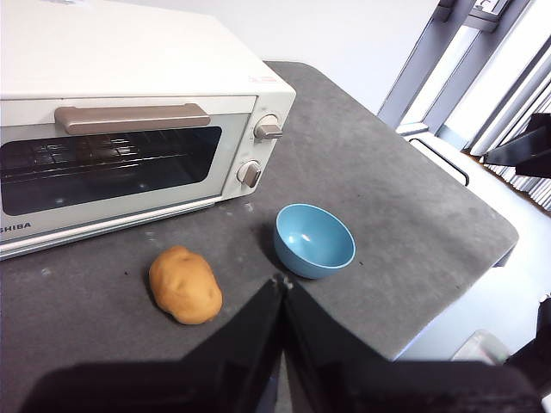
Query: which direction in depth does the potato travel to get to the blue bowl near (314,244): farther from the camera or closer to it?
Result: Farther.
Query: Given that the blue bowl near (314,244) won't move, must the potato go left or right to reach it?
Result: Right.
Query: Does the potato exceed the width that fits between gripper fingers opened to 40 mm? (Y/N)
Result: Y.
